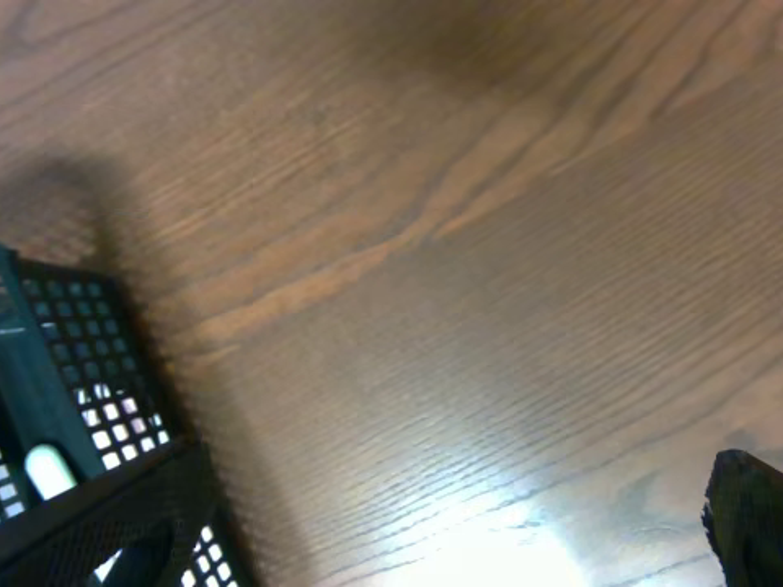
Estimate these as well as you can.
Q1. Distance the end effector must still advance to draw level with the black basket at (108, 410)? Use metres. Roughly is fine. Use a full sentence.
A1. In the gripper's forward direction, the gap from the tips to the black basket at (108, 410) measures 0.15 m.

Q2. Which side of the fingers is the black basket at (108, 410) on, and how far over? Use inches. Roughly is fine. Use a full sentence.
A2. The left/right displacement of the black basket at (108, 410) relative to the tool tip is 7 in to the left.

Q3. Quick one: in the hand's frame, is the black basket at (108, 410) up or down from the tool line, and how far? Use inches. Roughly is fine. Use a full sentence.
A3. For the arm to point straight at the black basket at (108, 410), its up/down shift in the gripper's frame is 4 in down.

